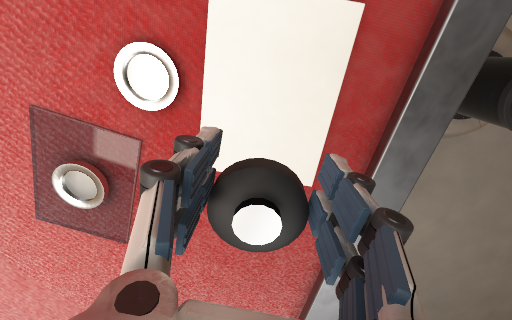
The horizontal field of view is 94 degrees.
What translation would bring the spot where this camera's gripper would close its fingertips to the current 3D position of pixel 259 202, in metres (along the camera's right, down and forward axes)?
(-0.004, 0.010, 0.000)

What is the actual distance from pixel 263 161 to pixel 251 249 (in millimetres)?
64

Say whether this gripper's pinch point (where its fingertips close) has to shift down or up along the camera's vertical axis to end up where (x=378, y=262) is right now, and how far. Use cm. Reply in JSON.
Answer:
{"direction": "down", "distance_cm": 2.0}

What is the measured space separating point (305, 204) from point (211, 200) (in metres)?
0.062

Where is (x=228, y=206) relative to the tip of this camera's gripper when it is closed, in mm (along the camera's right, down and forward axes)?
(-24, 14, 9)

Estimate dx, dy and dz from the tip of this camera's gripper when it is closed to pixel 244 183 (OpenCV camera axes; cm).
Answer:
(-1.4, -0.1, 0.1)

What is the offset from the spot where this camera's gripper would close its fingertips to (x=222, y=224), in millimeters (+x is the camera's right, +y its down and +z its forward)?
(-29, 28, 15)

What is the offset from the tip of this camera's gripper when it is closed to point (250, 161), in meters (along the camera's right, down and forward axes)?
(-0.010, -0.015, 0.011)

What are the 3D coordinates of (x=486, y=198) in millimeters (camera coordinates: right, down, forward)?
(1247, 208, 1298)

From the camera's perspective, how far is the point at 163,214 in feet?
0.230

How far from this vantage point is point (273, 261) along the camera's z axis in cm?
54.2

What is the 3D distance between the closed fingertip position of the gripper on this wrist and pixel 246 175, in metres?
0.014

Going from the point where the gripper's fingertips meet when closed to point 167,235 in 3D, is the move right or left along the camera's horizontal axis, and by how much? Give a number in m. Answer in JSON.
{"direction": "left", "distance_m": 0.030}

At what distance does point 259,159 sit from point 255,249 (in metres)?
0.064

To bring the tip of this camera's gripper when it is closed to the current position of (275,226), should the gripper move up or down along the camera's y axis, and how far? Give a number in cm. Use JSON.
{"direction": "down", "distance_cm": 2.6}

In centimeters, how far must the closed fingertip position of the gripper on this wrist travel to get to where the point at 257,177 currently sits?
0.8

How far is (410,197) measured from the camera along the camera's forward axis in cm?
131.9

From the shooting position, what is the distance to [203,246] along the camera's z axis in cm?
53.4

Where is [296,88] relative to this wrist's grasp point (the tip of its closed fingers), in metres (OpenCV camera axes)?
(0.059, -0.131, 0.237)

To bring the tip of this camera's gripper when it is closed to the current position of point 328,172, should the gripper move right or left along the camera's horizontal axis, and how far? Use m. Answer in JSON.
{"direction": "right", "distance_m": 0.038}
